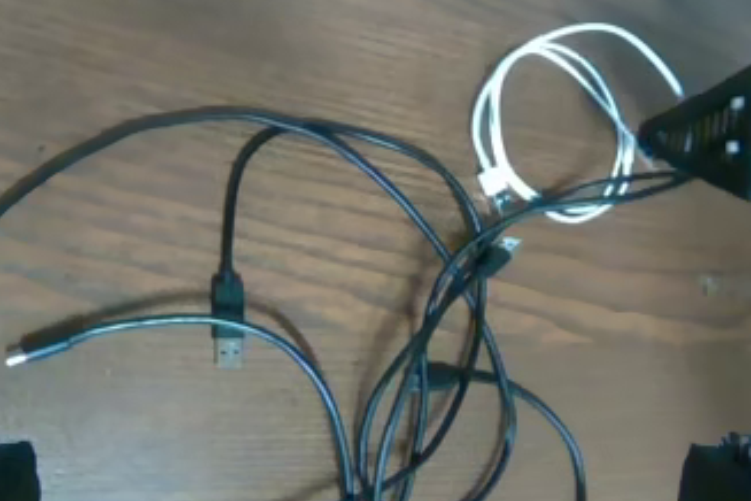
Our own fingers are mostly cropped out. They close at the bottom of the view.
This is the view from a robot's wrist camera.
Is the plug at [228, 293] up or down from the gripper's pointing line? Down
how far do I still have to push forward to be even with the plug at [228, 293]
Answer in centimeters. 23.0 centimeters
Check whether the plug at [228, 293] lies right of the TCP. No
